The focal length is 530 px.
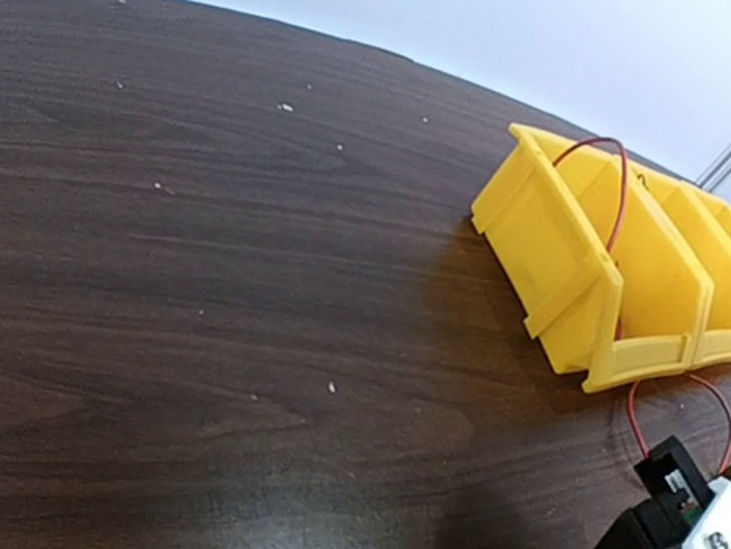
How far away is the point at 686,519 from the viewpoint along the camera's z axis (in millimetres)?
148

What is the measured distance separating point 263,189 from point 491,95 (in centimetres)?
37.9

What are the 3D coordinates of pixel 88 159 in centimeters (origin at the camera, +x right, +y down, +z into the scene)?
(-16.2, -6.9, 27.8)

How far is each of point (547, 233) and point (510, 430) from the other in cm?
12.7

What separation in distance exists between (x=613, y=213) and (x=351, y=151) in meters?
0.21

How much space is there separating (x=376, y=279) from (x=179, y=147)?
0.491ft

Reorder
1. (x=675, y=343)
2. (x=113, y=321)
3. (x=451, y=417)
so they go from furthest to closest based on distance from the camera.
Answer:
(x=675, y=343), (x=451, y=417), (x=113, y=321)

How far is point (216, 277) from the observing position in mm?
261

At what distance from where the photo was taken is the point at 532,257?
333 millimetres

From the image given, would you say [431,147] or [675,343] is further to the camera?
[431,147]

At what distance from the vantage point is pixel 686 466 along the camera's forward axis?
15.7cm

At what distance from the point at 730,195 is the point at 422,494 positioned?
0.87m

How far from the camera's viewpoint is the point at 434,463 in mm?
237

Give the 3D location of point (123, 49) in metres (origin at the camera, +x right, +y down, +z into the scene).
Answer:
(-0.193, -0.178, 0.366)

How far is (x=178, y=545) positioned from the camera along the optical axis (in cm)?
17.0

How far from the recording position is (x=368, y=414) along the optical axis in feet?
0.79

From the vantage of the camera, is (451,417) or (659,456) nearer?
(659,456)

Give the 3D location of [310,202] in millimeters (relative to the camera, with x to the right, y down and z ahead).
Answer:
(-34, -45, 328)

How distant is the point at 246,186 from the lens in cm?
31.4

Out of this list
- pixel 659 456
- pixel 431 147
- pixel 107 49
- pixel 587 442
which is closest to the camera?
pixel 659 456

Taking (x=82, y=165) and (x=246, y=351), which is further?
(x=82, y=165)

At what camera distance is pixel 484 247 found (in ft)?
1.22

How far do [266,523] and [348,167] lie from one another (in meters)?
0.25
